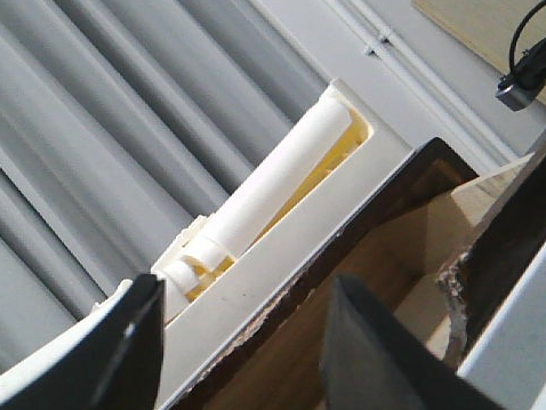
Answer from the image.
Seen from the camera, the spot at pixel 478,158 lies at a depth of 110.9cm.
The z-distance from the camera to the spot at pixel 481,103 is 114.6cm.
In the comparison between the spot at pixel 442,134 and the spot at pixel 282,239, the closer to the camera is the spot at pixel 282,239.
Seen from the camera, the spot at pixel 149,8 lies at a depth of 98.5cm.
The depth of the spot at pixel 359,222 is 33.3cm.
